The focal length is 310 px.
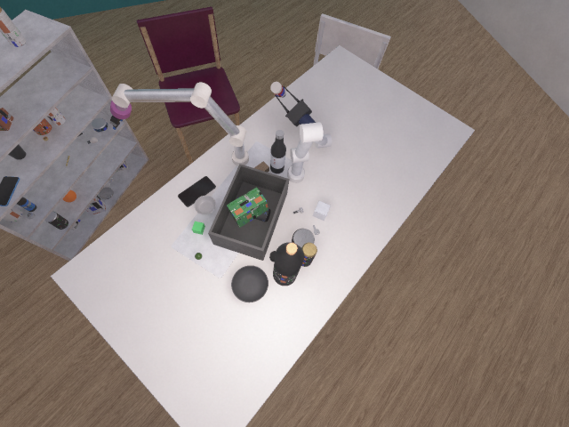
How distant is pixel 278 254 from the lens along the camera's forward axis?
0.904 metres

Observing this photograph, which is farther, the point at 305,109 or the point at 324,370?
the point at 324,370

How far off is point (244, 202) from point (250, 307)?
371 mm

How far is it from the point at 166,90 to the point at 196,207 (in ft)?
1.415

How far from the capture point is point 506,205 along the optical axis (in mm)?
2315

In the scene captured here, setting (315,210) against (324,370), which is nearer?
(315,210)

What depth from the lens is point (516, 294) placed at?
80.15 inches

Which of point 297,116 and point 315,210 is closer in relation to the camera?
point 315,210

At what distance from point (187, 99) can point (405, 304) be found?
173.9cm

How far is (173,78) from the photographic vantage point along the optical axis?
2.020 m

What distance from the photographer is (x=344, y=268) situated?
1.159 metres

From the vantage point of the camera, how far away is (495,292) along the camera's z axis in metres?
2.035

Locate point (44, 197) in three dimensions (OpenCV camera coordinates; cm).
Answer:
(-129.7, -8.9, 166.5)

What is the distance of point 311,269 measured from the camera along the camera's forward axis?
1.150m

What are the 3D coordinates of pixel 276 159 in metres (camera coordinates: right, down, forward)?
(-0.033, -0.212, 1.214)

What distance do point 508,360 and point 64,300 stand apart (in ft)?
8.886

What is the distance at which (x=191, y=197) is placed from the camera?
4.037ft
